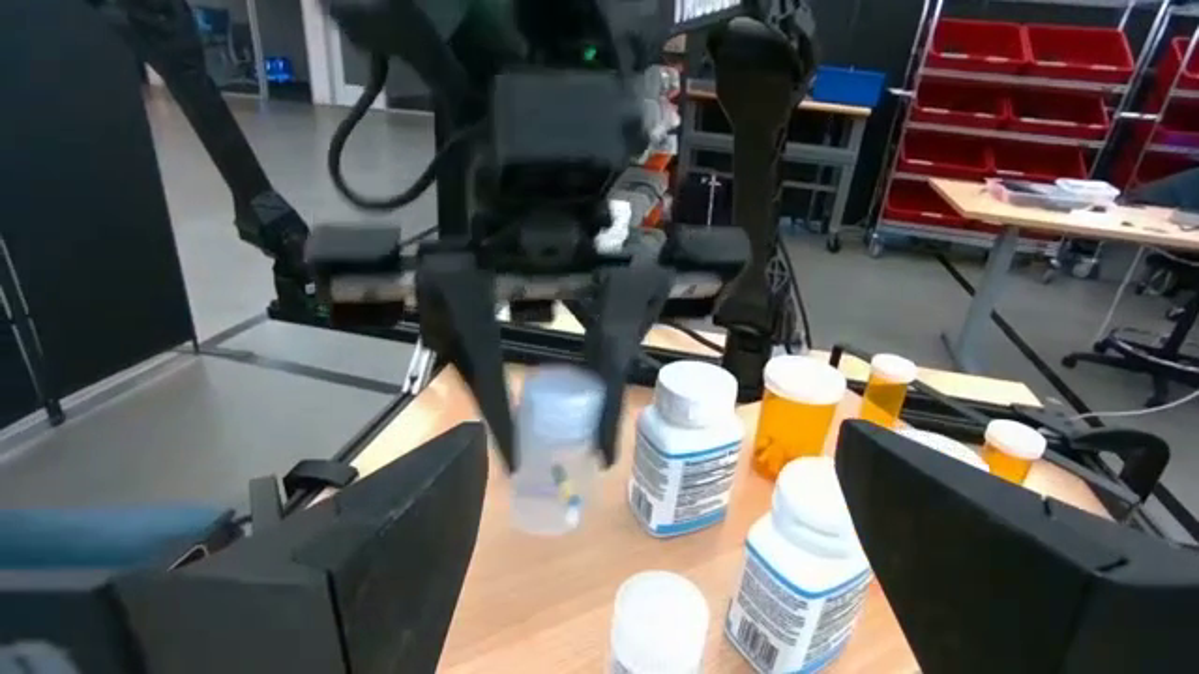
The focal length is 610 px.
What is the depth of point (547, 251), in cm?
24.7
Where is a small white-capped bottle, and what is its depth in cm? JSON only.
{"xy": [559, 410], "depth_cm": 21.9}
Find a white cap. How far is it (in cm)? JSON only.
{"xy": [660, 616], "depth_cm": 19.5}
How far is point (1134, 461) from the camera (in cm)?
63.5
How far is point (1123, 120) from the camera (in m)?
3.577
